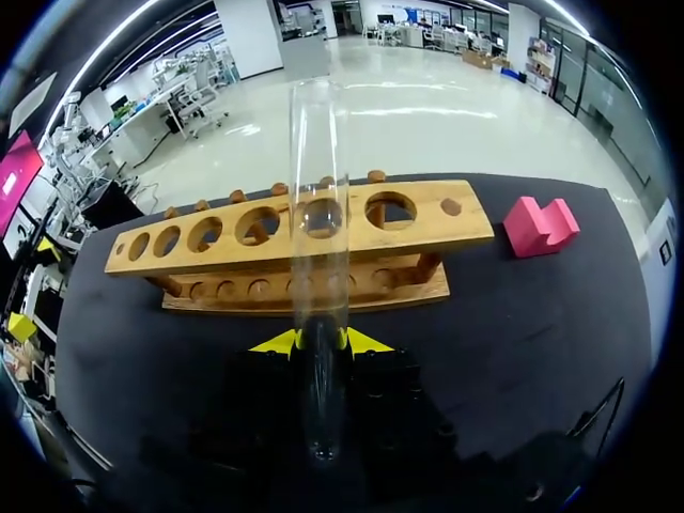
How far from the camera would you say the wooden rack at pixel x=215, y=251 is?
9.4 cm.
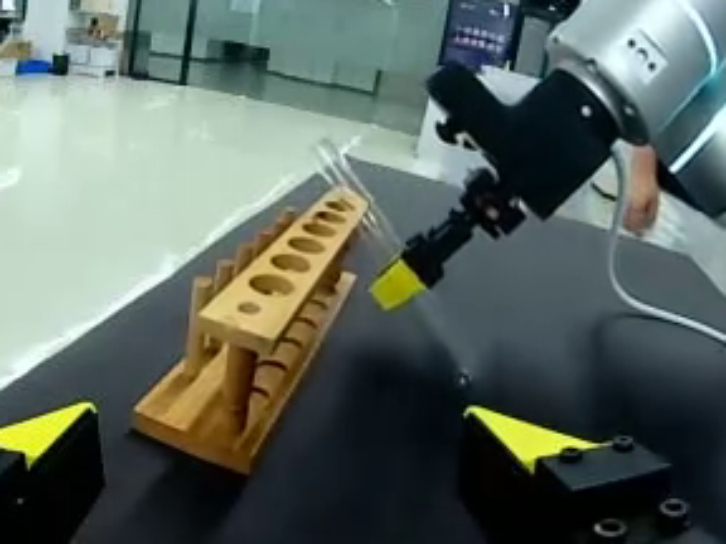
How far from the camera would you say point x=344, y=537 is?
22.9 cm.
